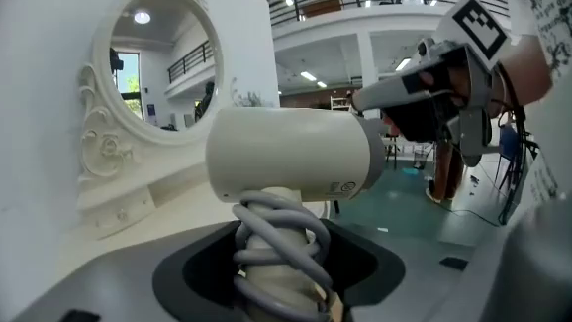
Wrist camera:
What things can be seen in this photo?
There is a white hair dryer with a grey cord, an ornate mirror, a handheld device with a black-and-white marker, a green floor and a balcony railing.

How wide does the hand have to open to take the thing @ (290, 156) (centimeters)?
Around 5.3 cm

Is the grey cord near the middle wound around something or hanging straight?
It is wound around something.

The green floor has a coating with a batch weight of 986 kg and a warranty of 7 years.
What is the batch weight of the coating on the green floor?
The batch weight of the coating is 986 kg.

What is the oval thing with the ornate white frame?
a mirror

